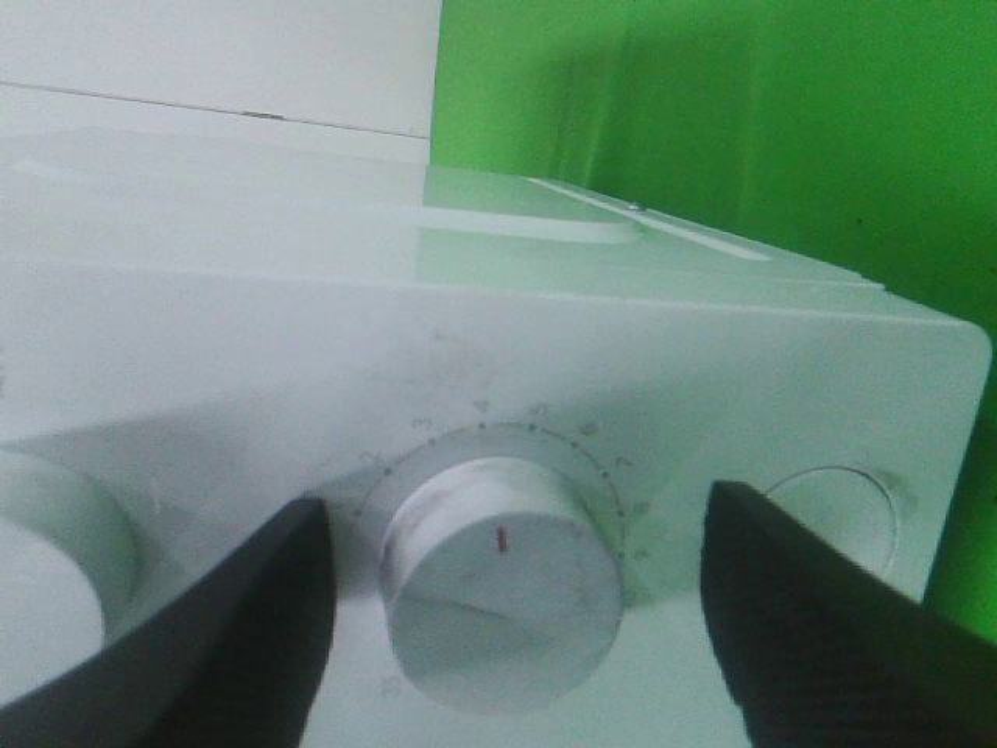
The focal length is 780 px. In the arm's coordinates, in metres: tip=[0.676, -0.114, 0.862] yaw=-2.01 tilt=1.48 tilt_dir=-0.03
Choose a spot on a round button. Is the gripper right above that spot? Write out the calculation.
Round button: pixel (841, 516)
Spot straight below the gripper: (500, 548)
Error right in the image: about -0.003 m
Error up in the image: about 0.018 m
Image right, in the arm's axes = (cos(yaw), sin(yaw)) = (cos(-2.01), sin(-2.01)) = (-0.425, -0.905)
Image up, in the arm's axes = (-sin(yaw), cos(yaw)) = (0.905, -0.425)
Move = error right * image right + error up * image up = -0.003 * (-0.425, -0.905) + 0.018 * (0.905, -0.425) = (0.018, -0.005) m
Goal = tip + move = (0.676, -0.114) + (0.018, -0.005) = (0.694, -0.119) m
Distance to move = sqrt(0.018^2 + (-0.005)^2) = 0.019 m
Lined up (within 0.02 m)? 0.019 < 0.02, so yes
